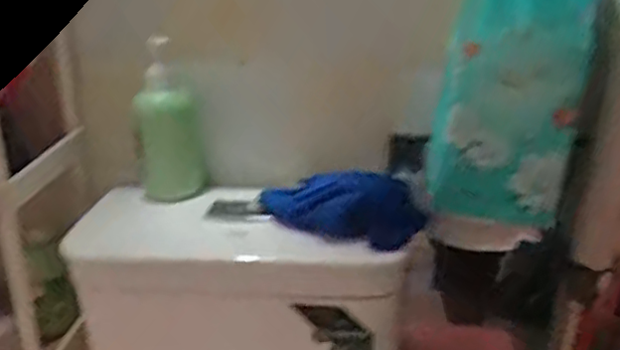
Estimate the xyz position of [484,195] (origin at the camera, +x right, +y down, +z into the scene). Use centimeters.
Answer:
(19.8, 2.3, 73.2)

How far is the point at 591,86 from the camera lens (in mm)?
948

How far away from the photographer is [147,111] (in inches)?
30.83

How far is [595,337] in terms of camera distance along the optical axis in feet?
2.601

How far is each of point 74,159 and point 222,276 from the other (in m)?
0.315

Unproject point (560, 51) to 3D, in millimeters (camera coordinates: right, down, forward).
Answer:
(278, -137, 715)

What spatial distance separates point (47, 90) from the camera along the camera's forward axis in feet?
2.704

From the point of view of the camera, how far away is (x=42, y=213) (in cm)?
86.7

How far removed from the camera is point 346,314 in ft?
2.227

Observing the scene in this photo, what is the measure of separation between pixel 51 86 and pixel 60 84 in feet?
0.036

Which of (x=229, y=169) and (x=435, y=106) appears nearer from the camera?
(x=435, y=106)

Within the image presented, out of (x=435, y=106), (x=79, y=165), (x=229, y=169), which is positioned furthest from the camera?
(x=229, y=169)

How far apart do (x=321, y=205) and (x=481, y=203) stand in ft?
0.630

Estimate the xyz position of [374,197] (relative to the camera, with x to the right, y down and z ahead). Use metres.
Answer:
(0.069, 0.024, 0.691)

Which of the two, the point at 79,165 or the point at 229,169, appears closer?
the point at 79,165

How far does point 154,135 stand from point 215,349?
269mm

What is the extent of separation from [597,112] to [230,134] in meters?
0.567

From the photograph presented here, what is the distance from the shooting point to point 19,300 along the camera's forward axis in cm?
74.1

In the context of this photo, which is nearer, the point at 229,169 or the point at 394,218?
the point at 394,218

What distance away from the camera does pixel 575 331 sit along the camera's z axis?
798 millimetres

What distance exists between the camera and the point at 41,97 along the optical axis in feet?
2.708

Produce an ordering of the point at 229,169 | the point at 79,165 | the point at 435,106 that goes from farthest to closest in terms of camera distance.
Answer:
1. the point at 229,169
2. the point at 79,165
3. the point at 435,106

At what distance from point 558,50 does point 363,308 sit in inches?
14.12
